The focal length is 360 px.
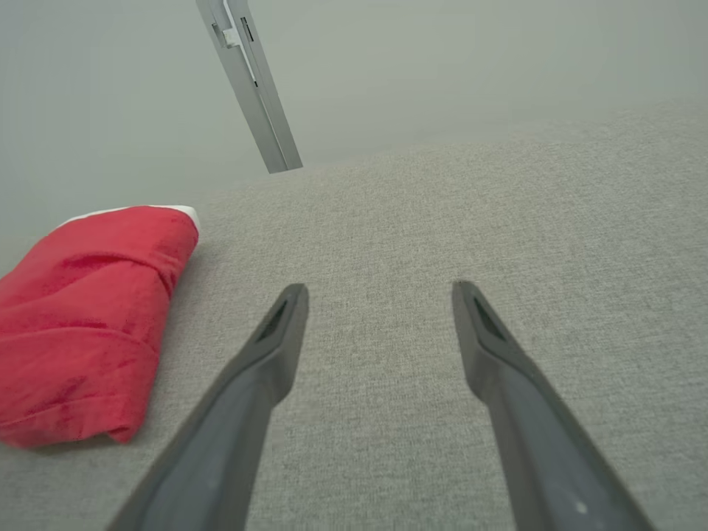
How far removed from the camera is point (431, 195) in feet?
0.914

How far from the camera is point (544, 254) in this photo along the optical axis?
8.08 inches

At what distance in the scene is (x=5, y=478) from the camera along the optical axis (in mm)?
181

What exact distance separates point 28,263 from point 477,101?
643 mm

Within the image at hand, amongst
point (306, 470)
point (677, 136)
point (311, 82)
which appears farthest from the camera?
point (311, 82)

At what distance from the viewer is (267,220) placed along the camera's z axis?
307mm

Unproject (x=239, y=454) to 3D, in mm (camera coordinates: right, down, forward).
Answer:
(-20, 33, 64)

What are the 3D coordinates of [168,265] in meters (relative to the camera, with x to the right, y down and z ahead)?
(-0.116, 0.000, 0.230)

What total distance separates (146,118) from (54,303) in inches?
24.09

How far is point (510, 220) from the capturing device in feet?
0.767

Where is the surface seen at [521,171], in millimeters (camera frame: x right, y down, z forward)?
(131, -74, 280)

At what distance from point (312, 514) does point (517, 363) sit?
0.359 feet

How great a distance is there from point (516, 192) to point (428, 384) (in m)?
0.164

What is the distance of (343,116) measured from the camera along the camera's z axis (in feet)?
2.143

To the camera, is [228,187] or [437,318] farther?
[228,187]

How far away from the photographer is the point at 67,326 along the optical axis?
18.4 centimetres

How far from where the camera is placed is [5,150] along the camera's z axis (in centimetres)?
73.1

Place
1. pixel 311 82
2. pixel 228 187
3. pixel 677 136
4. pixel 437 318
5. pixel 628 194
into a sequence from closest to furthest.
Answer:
pixel 437 318, pixel 628 194, pixel 677 136, pixel 228 187, pixel 311 82

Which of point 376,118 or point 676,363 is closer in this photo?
point 676,363

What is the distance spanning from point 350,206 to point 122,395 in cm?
19.5

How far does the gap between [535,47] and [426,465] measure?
658 millimetres

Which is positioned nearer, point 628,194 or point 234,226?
point 628,194

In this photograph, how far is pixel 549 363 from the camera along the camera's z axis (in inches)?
6.21
